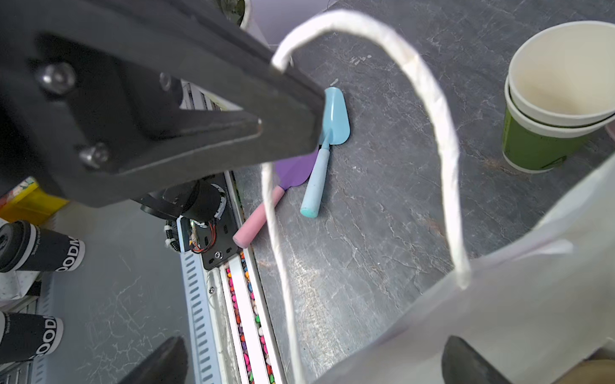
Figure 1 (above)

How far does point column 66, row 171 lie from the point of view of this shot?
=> About 8.4 cm.
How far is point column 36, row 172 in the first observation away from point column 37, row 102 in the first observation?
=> About 2.9 cm.
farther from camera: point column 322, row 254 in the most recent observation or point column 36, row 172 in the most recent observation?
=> Point column 322, row 254 in the most recent observation.
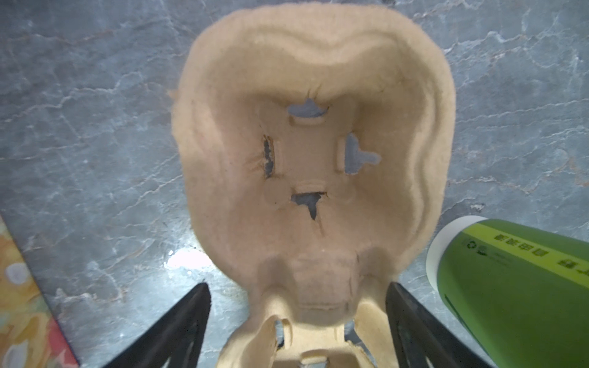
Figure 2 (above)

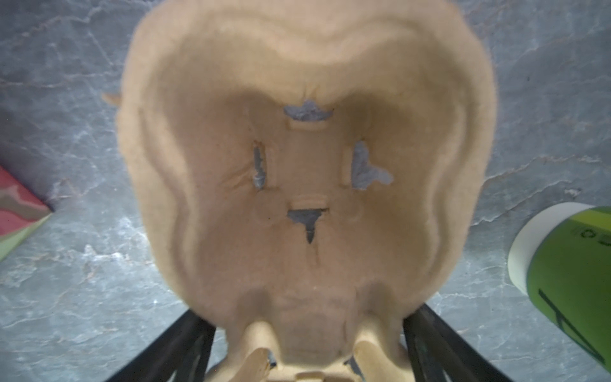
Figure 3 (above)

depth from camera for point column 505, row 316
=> About 14.5 cm.
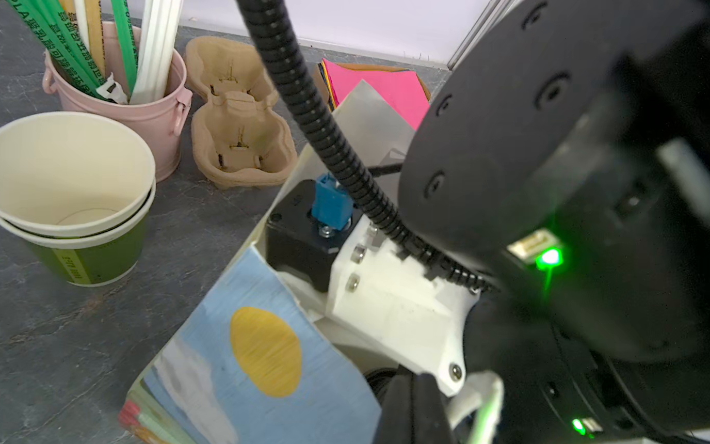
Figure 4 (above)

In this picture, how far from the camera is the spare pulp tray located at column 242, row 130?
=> About 44.2 cm.
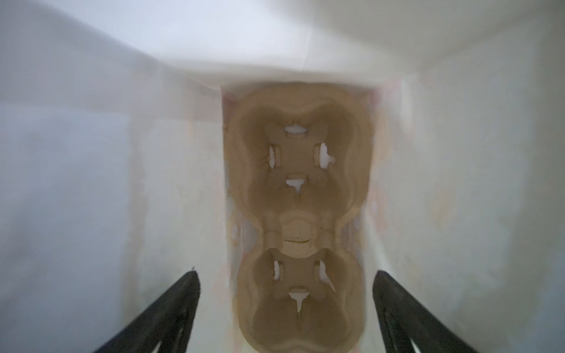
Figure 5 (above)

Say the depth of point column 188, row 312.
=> About 9.1 cm.
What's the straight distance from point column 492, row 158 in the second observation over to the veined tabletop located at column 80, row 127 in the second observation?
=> About 24.7 cm.
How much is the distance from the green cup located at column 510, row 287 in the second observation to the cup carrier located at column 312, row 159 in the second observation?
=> About 10.9 cm.
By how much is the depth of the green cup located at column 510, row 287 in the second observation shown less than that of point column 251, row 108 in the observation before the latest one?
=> 34.1 cm.
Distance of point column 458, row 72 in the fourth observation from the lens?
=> About 8.1 cm.
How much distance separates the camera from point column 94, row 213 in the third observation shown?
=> About 10.6 cm.
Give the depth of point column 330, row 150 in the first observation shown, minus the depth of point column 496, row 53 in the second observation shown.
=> 31.8 cm.
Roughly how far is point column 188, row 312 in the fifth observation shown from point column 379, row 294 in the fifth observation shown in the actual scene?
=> About 8.6 cm.
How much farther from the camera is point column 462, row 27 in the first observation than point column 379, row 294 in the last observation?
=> 33.6 cm.
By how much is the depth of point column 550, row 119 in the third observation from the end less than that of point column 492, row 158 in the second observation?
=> 2.7 cm.
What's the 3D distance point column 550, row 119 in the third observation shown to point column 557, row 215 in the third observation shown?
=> About 4.9 cm.
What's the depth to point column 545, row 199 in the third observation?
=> About 12.4 cm.
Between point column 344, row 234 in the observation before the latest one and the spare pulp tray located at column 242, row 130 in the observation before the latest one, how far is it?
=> About 34.9 cm.
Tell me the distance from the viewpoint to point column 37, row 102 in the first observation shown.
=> About 7.1 cm.
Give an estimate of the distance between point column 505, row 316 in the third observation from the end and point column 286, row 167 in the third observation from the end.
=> About 17.6 cm.
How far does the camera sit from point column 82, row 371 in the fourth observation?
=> About 31.8 cm.
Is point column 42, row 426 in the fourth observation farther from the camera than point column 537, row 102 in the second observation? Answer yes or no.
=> Yes.
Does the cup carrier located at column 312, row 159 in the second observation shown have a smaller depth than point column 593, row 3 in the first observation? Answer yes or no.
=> Yes.
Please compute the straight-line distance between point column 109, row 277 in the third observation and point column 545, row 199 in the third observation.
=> About 24.8 cm.
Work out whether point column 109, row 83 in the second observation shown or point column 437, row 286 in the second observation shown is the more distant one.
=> Point column 437, row 286 in the second observation shown.
